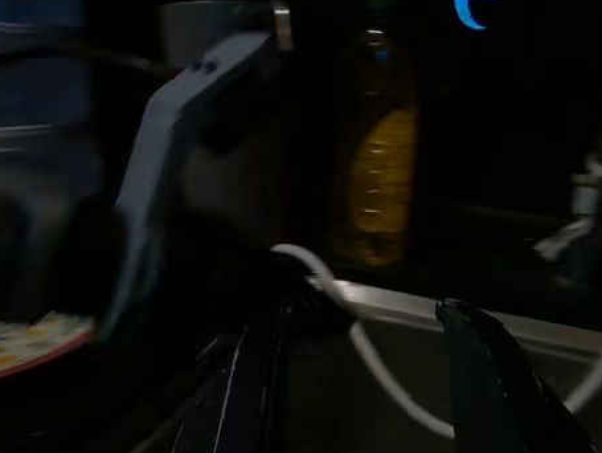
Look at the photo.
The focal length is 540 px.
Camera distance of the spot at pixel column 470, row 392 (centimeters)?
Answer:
8.9 cm
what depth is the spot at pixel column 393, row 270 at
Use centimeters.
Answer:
52.3 cm
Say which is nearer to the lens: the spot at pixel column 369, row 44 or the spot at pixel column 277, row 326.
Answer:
the spot at pixel column 277, row 326
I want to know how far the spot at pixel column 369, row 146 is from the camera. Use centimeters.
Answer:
51.7 cm
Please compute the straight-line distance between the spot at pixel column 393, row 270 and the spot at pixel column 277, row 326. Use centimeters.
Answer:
43.9 cm
